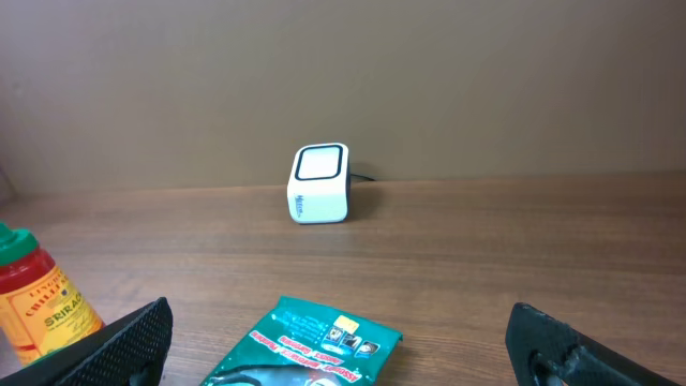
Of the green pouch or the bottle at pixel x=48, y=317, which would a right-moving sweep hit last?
the green pouch
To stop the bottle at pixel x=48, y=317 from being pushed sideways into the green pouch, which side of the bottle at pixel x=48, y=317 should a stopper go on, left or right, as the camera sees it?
right
